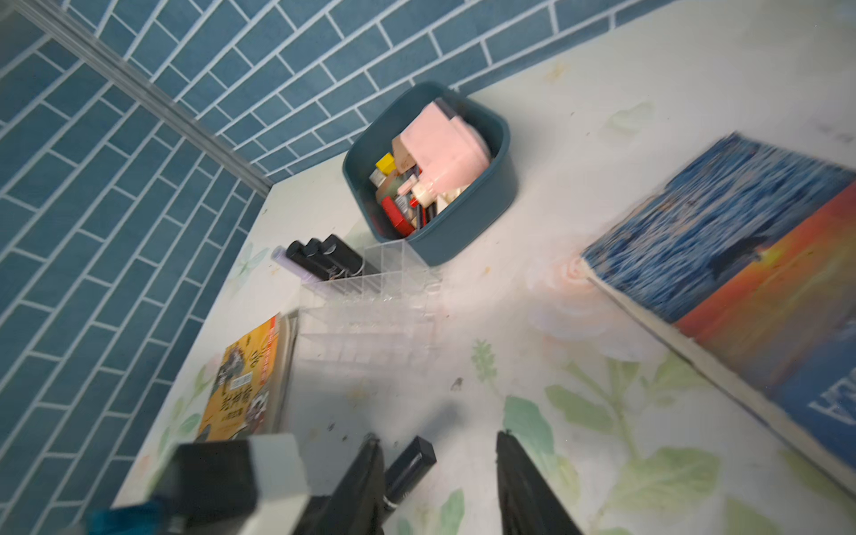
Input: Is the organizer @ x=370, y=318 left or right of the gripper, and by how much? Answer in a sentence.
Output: The side-to-side move that centers the gripper on the organizer @ x=370, y=318 is 7.4cm to the left.
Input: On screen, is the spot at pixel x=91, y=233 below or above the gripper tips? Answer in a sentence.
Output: The spot at pixel x=91, y=233 appears above the gripper tips in the image.
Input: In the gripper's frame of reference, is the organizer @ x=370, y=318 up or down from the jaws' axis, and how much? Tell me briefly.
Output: Shift 10.9cm down.
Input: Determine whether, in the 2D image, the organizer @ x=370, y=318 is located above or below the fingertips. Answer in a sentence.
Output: In the 2D image, the organizer @ x=370, y=318 is above the fingertips.
